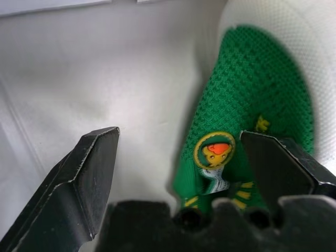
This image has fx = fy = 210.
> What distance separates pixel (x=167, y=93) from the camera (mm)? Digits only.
132
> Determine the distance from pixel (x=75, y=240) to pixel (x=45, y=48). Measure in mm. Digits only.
92
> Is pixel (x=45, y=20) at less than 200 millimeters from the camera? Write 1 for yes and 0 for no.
1
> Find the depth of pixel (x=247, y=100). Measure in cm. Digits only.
10.3
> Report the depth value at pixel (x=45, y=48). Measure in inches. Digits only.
4.1
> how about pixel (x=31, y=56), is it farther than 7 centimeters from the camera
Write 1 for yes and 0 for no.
1
